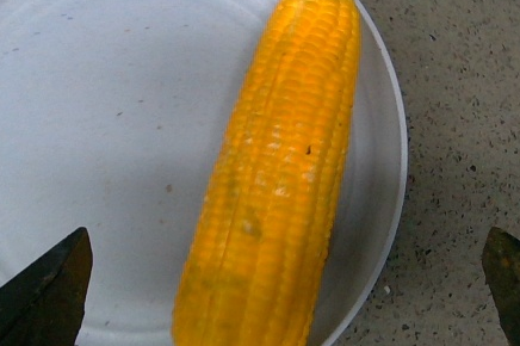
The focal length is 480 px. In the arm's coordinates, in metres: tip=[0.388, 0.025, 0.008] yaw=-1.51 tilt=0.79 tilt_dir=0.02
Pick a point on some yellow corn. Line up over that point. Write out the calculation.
Yellow corn: at (274, 181)
Going straight down, the gripper lands at: (253, 247)
Offset right in the picture ≈ 0.007 m
Offset up in the picture ≈ 0.023 m
Picture right, in the arm's axes = (cos(yaw), sin(yaw)) = (cos(-1.51), sin(-1.51)) = (0.061, -0.998)
Picture up, in the arm's axes = (-sin(yaw), cos(yaw)) = (0.998, 0.061)
Move = offset right × picture right + offset up × picture up = 0.007 × (0.061, -0.998) + 0.023 × (0.998, 0.061) = (0.023, -0.006) m
New position = tip + move = (0.388, 0.025) + (0.023, -0.006) = (0.411, 0.019) m
Length of the move = √(0.023² + (-0.006)²) = 0.024 m
Lined up before the move (within 0.02 m)? 0.024 ≥ 0.02, so no
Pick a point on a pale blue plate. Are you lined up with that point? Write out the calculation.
Pale blue plate: at (37, 116)
Going straight down, the gripper lands at: (253, 247)
Offset right in the picture ≈ -0.094 m
Offset up in the picture ≈ 0.057 m
Picture right, in the arm's axes = (cos(yaw), sin(yaw)) = (cos(-1.51), sin(-1.51)) = (0.061, -0.998)
Picture up, in the arm's axes = (-sin(yaw), cos(yaw)) = (0.998, 0.061)
Move = offset right × picture right + offset up × picture up = -0.094 × (0.061, -0.998) + 0.057 × (0.998, 0.061) = (0.051, 0.097) m
New position = tip + move = (0.388, 0.025) + (0.051, 0.097) = (0.439, 0.122) m
Length of the move = √(0.051² + 0.097²) = 0.110 m
Lined up (within 0.02 m)? 0.110 ≥ 0.02, so no
